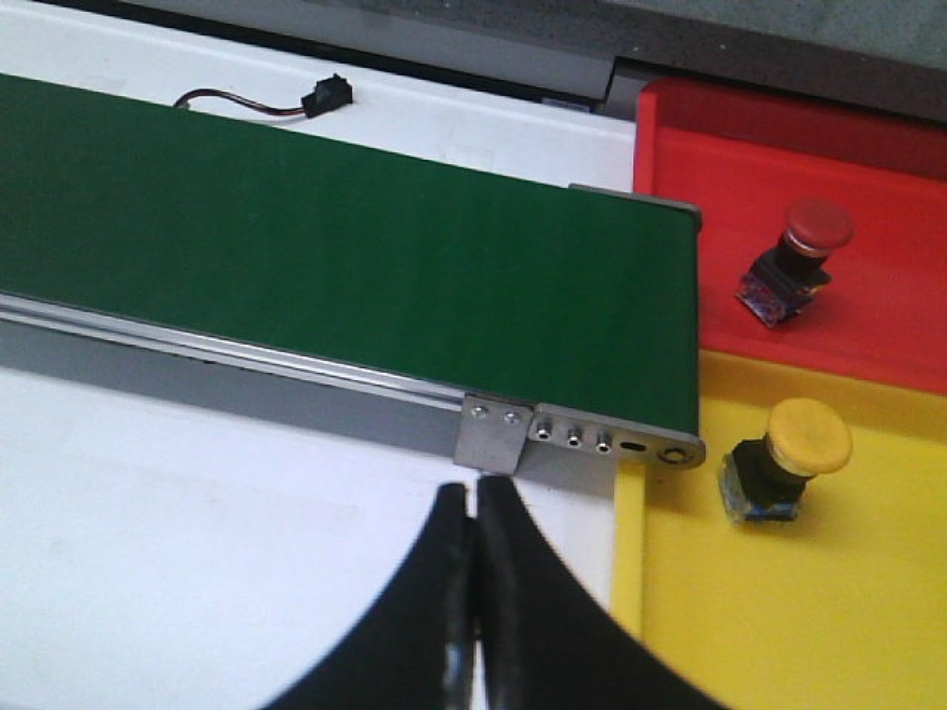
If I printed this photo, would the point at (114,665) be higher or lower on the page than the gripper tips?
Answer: Lower.
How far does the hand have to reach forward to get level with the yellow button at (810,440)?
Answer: 196 mm.
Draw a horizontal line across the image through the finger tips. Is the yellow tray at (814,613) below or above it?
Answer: Below.
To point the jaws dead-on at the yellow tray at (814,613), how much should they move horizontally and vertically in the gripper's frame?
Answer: 163 mm right, then 180 mm down.
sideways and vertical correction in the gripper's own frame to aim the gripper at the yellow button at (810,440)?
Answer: 149 mm right, then 88 mm down.
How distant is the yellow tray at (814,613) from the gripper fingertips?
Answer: 309 mm.
